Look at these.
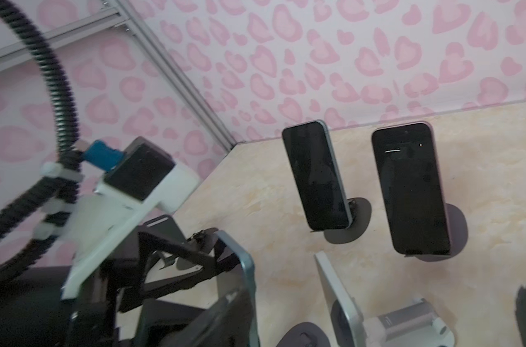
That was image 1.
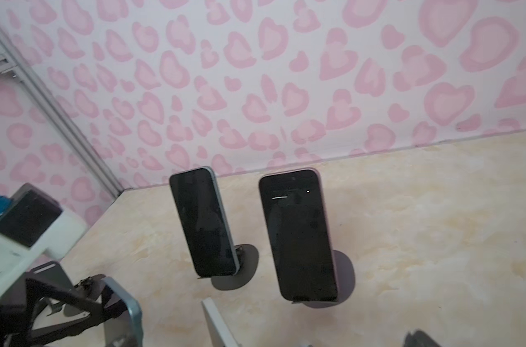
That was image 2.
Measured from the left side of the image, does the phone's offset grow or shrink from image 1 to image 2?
Shrink
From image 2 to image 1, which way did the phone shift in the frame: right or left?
Right
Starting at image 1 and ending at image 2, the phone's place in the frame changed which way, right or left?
Left
